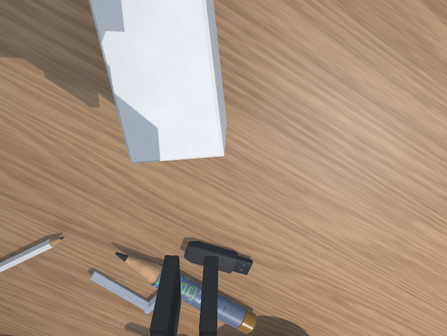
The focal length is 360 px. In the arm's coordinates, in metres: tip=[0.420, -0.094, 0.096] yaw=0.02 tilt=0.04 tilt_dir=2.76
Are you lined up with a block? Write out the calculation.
Block: at (163, 77)
Going straight down, the gripper lands at: (210, 158)
Offset right in the picture ≈ -0.018 m
Offset up in the picture ≈ 0.063 m
Picture right, in the arm's axes = (cos(yaw), sin(yaw)) = (cos(0.02), sin(0.02)) = (1.000, 0.020)
Picture up, in the arm's axes = (-sin(yaw), cos(yaw)) = (-0.020, 1.000)
Move = offset right * picture right + offset up * picture up = -0.018 * (1.000, 0.020) + 0.063 * (-0.020, 1.000) = (-0.019, 0.063) m
New position = tip + move = (0.420, -0.094) + (-0.019, 0.063) = (0.401, -0.031) m
Length of the move = sqrt((-0.019)^2 + 0.063^2) = 0.066 m
Lined up (within 0.02 m)? 0.066 >= 0.02, so no
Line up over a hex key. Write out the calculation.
Hex key: at (123, 292)
Going straight down, the gripper lands at: (210, 158)
Offset right in the picture ≈ -0.066 m
Offset up in the picture ≈ -0.116 m
Picture right, in the arm's axes = (cos(yaw), sin(yaw)) = (cos(0.02), sin(0.02)) = (1.000, 0.020)
Picture up, in the arm's axes = (-sin(yaw), cos(yaw)) = (-0.020, 1.000)
Move = offset right * picture right + offset up * picture up = -0.066 * (1.000, 0.020) + (-0.116) * (-0.020, 1.000) = (-0.064, -0.117) m
New position = tip + move = (0.420, -0.094) + (-0.064, -0.117) = (0.356, -0.211) m
Length of the move = sqrt((-0.064)^2 + (-0.117)^2) = 0.133 m
Lined up before the move (within 0.02 m)? 0.133 >= 0.02, so no
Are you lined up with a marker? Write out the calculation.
Marker: at (193, 295)
Going straight down, the gripper lands at: (210, 158)
Offset right in the picture ≈ -0.011 m
Offset up in the picture ≈ -0.105 m
Picture right, in the arm's axes = (cos(yaw), sin(yaw)) = (cos(0.02), sin(0.02)) = (1.000, 0.020)
Picture up, in the arm's axes = (-sin(yaw), cos(yaw)) = (-0.020, 1.000)
Move = offset right * picture right + offset up * picture up = -0.011 * (1.000, 0.020) + (-0.105) * (-0.020, 1.000) = (-0.009, -0.105) m
New position = tip + move = (0.420, -0.094) + (-0.009, -0.105) = (0.411, -0.199) m
Length of the move = sqrt((-0.009)^2 + (-0.105)^2) = 0.105 m
Lined up (within 0.02 m)? 0.105 >= 0.02, so no
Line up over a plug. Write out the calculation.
Plug: at (224, 256)
Going straight down, the gripper lands at: (210, 158)
Offset right in the picture ≈ 0.012 m
Offset up in the picture ≈ -0.072 m
Picture right, in the arm's axes = (cos(yaw), sin(yaw)) = (cos(0.02), sin(0.02)) = (1.000, 0.020)
Picture up, in the arm's axes = (-sin(yaw), cos(yaw)) = (-0.020, 1.000)
Move = offset right * picture right + offset up * picture up = 0.012 * (1.000, 0.020) + (-0.072) * (-0.020, 1.000) = (0.013, -0.072) m
New position = tip + move = (0.420, -0.094) + (0.013, -0.072) = (0.433, -0.166) m
Length of the move = sqrt(0.013^2 + (-0.072)^2) = 0.073 m
Lined up before the move (within 0.02 m)? 0.073 >= 0.02, so no
